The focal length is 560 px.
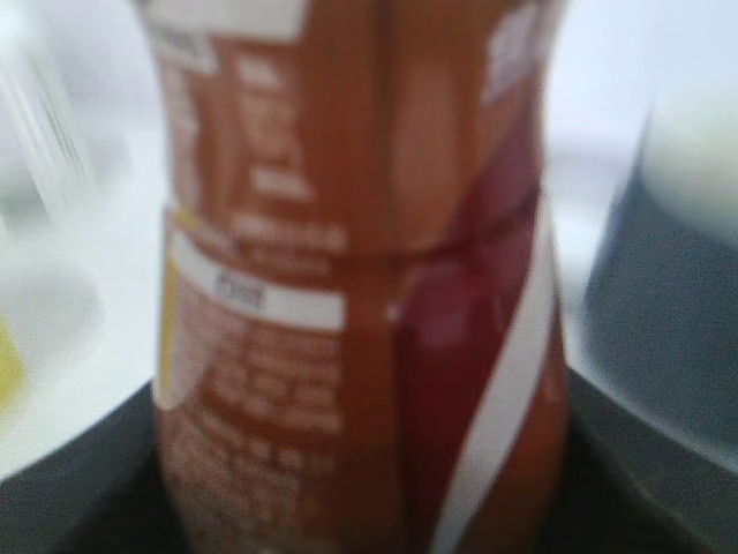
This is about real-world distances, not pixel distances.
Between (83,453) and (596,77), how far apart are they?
0.328 m

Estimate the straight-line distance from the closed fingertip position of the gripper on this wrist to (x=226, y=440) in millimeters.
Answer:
61

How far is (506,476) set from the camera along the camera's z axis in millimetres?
73

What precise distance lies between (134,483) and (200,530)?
1.1cm

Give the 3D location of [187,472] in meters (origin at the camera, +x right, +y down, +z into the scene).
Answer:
(-0.022, 0.026, 0.069)

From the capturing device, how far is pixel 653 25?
0.314 m

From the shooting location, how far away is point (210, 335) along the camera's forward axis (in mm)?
61

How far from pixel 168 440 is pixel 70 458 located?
0.045ft

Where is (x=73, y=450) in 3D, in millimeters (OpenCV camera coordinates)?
(-41, 26, 78)

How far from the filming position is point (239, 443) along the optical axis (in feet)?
0.201

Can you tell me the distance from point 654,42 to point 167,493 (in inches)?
13.19

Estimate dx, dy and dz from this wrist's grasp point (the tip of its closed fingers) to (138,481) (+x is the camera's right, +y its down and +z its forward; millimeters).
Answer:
(-29, 4, -47)

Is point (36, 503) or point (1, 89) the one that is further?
point (1, 89)

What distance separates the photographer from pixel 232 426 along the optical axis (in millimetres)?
61

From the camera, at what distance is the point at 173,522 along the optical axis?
0.280ft

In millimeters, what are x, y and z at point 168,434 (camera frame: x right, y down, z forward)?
(-26, 23, 73)

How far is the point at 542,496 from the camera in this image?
0.081m

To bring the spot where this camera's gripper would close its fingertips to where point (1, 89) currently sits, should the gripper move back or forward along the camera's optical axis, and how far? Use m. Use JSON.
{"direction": "forward", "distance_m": 0.162}

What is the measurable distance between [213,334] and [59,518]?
26mm

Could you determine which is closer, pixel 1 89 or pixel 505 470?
pixel 505 470

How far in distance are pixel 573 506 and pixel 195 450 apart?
0.175 ft

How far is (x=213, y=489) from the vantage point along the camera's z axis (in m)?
0.065

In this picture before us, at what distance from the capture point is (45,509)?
0.208 feet
